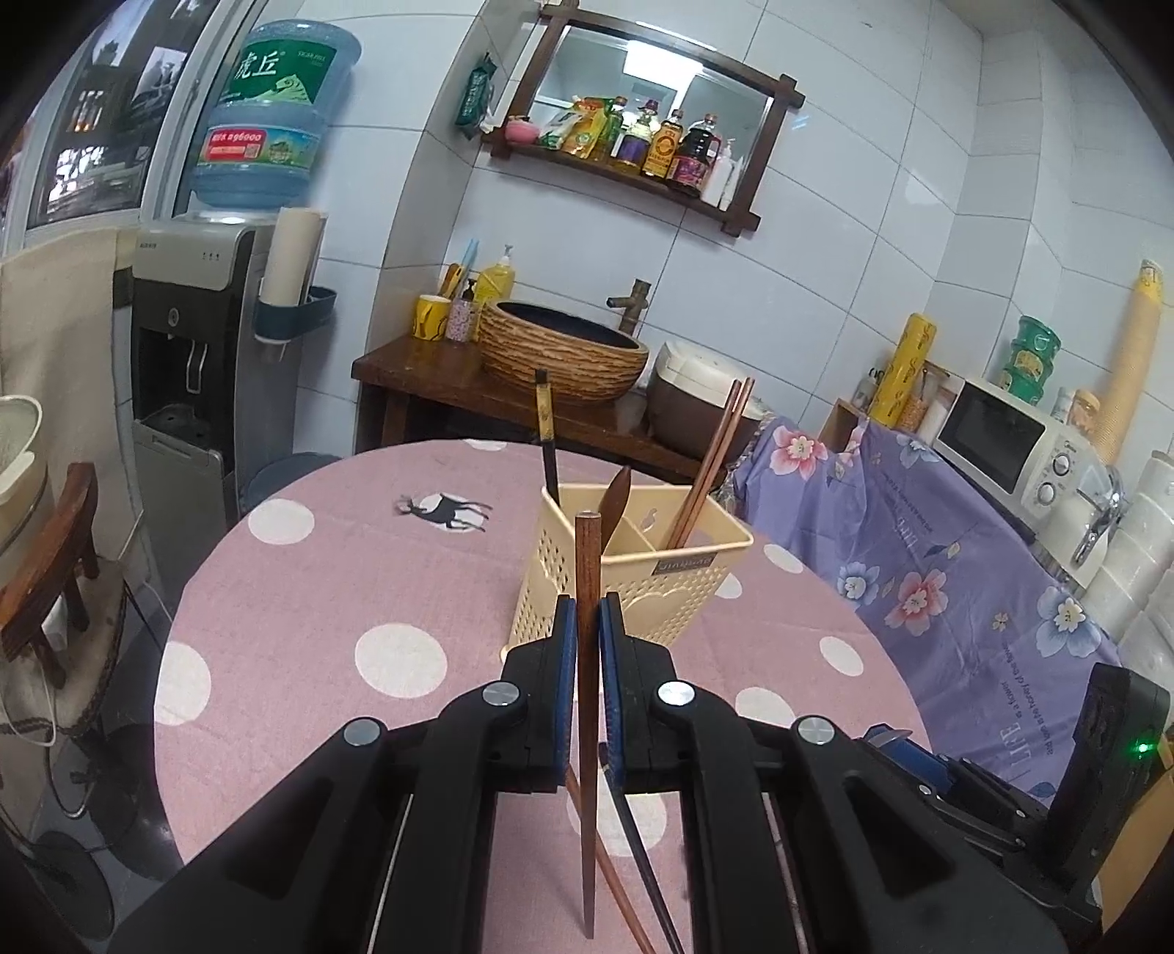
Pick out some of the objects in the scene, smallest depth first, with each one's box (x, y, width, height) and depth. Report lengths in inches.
- black chopstick: [535, 369, 26, 137], 9.7 in
- beige plastic utensil basket: [508, 484, 246, 163], 11.0 in
- wooden spoon: [598, 466, 34, 84], 11.5 in
- brown rice cooker: [647, 341, 126, 124], 31.7 in
- woven round sink: [478, 302, 171, 100], 32.7 in
- yellow cup: [412, 294, 39, 47], 39.3 in

